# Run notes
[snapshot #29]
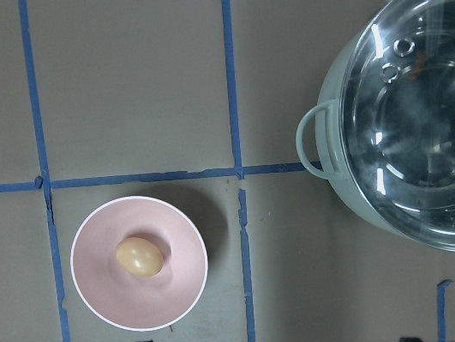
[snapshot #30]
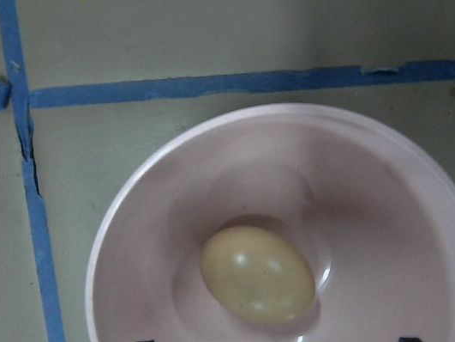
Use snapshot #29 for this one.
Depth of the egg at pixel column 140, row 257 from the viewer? It's about 0.457 m away.
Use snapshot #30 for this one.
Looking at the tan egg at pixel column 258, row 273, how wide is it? I'd put it at 0.054 m.
